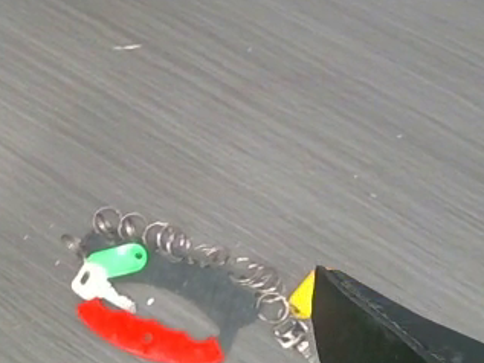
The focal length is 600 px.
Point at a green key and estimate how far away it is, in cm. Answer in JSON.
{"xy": [125, 258], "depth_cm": 47.1}
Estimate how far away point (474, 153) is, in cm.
50.9
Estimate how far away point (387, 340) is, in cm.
10.2
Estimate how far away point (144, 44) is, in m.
0.551
